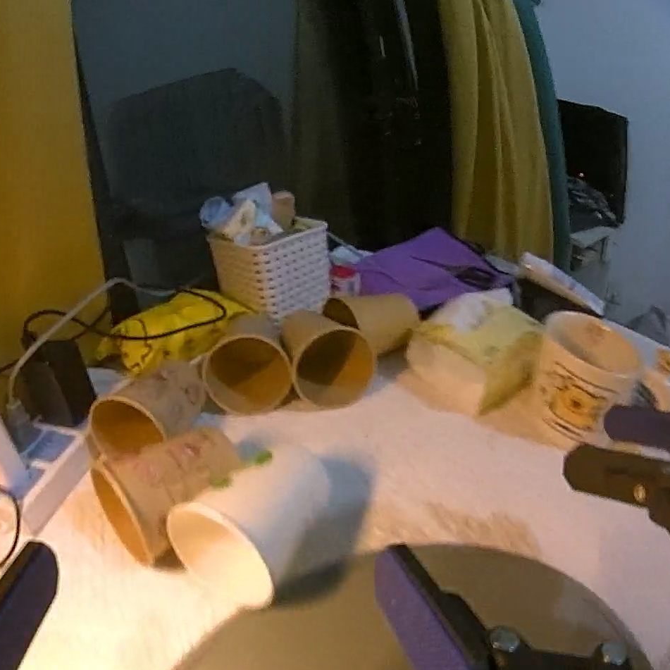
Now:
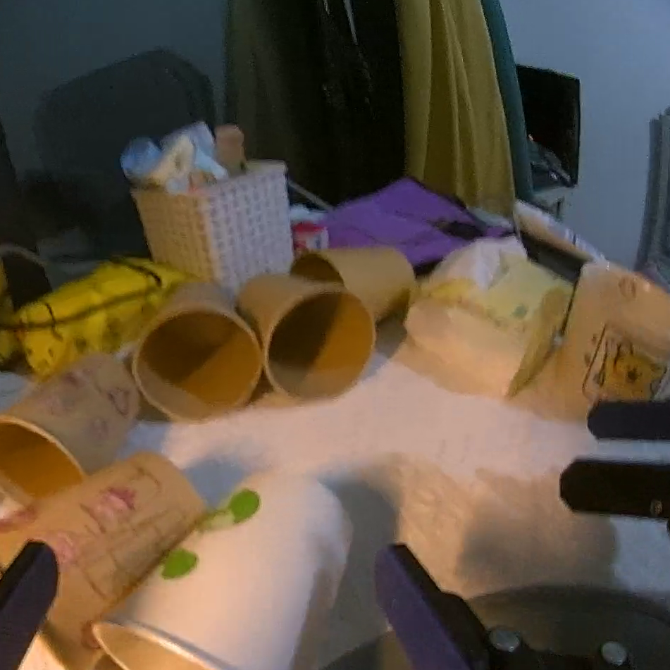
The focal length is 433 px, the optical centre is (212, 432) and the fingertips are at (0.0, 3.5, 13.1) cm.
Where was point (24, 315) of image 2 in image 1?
[122, 328]
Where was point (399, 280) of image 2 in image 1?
[405, 320]
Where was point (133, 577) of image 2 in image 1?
[194, 493]
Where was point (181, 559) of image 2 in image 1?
[224, 481]
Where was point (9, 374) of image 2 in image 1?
[108, 369]
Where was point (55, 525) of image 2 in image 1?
[149, 461]
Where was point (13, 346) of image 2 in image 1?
[112, 349]
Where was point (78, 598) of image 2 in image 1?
[160, 502]
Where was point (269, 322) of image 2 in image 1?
[297, 350]
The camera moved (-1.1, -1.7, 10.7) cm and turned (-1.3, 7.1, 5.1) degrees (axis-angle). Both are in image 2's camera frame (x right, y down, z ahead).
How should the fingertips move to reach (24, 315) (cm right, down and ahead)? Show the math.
In image 1: (122, 328)
Lens distortion: too large to triangulate
Depth by eye: about 27.2 cm
Right of the camera: about -13.0 cm
Down from the camera: about -8.1 cm
From the fingertips = (right, down, depth) - fingertips = (-13.0, -8.1, 27.2) - (0.0, 3.5, 13.1) = (-13.0, -11.6, 14.1) cm
Would the fingertips close on that exact spot? no
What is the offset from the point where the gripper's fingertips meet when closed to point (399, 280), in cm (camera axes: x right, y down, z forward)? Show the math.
In image 1: (405, 320)
Lens distortion: large, but it has little effect on this depth
Corrected for the turn = (405, 320) rotated by (1.3, -7.1, -5.1) degrees = (334, 301)
Parallax in x = 334 - 399 = -65 px
Pixels from centre = 334 - 212 = 122 px
Depth = (focal length * move right - pixels from centre * move ahead) / parallax = (433 * (-1.1) - 122 * 10.7) / (-65) = (-476.3 - 1305.4) / (-65) = -1781.7 / (-65) = 27.4 cm
Right of the camera: about 13.4 cm
Down from the camera: about -10.9 cm
From the fingertips = (right, down, depth) - fingertips = (13.4, -10.9, 27.4) - (0.0, 3.5, 13.1) = (13.4, -14.4, 14.3) cm
Would the fingertips close on that exact spot? no
